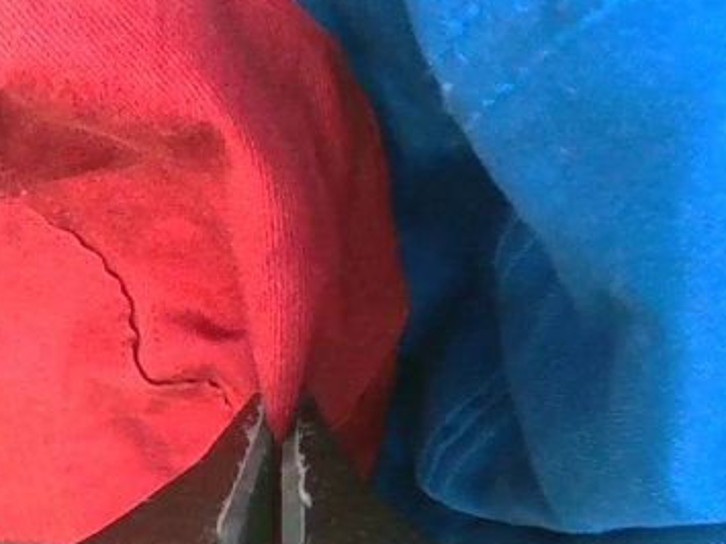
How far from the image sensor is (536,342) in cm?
10.9

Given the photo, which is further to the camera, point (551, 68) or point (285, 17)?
point (285, 17)

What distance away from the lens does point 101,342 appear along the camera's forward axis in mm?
145

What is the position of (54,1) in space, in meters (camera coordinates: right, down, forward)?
(-0.036, -0.031, 0.092)

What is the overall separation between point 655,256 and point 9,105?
7.5 centimetres

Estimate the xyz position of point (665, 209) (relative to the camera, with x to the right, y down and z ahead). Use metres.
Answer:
(0.028, -0.006, 0.076)

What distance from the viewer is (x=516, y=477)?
12.8 cm

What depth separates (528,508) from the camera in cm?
12.3

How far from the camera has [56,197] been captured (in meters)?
0.132

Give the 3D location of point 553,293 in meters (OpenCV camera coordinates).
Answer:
(0.025, 0.003, 0.105)

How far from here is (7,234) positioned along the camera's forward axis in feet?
0.455

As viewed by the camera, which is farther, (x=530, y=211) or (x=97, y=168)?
(x=97, y=168)

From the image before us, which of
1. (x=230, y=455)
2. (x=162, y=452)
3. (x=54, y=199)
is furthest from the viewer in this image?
(x=162, y=452)

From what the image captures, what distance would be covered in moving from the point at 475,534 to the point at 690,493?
6.3cm

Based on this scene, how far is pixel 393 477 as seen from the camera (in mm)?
167

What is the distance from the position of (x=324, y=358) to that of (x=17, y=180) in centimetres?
5.6

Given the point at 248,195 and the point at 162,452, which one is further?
the point at 162,452

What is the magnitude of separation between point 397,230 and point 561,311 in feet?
0.166

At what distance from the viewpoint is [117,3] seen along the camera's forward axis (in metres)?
0.094

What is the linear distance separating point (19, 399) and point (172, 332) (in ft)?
0.126

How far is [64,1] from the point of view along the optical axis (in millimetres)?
92

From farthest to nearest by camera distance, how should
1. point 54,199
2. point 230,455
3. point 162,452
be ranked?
point 162,452, point 54,199, point 230,455

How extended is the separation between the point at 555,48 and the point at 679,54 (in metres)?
0.011
